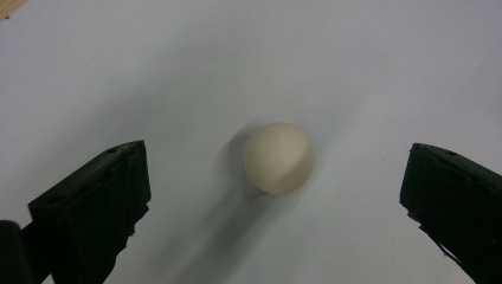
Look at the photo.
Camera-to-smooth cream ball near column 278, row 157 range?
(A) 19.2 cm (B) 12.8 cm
(B)
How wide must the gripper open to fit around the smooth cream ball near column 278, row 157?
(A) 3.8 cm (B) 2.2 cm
(A)
